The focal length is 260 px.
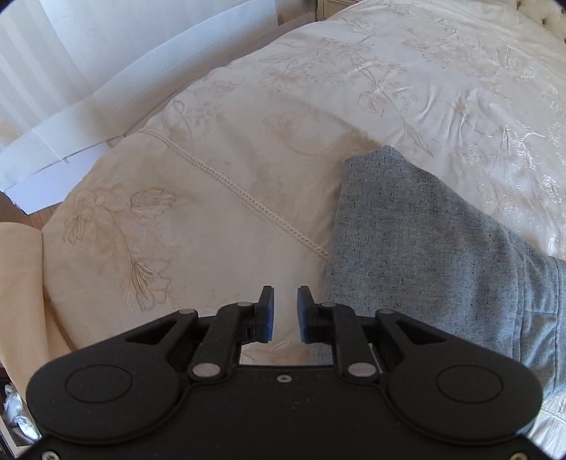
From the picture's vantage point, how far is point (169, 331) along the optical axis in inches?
2.99

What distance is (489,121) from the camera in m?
0.288

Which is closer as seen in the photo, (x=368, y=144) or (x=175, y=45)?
(x=368, y=144)

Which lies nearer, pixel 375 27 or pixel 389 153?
pixel 389 153

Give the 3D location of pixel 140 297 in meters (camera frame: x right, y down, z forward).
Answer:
(-0.133, 0.061, 0.205)

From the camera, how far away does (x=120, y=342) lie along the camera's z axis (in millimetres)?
62

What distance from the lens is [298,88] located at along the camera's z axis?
0.302 meters

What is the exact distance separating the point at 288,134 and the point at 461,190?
0.203m

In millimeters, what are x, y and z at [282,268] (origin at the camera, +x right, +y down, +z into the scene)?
(-4, 32, 216)

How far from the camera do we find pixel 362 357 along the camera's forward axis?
0.210 ft

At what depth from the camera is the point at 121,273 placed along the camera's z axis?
8.36 inches

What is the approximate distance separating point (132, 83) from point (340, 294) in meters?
1.087

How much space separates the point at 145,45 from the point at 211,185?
0.963 metres

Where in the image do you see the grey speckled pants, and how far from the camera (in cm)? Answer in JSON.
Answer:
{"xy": [424, 241], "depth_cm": 18.3}

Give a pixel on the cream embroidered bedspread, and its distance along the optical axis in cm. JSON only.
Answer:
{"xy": [247, 159], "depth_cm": 25.8}

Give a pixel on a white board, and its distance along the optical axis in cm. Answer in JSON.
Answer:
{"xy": [141, 81], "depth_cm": 80.9}

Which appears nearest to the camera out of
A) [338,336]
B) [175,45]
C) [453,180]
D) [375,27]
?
[338,336]

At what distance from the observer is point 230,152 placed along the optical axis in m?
0.262

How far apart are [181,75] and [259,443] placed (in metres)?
1.243

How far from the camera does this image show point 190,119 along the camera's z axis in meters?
0.284
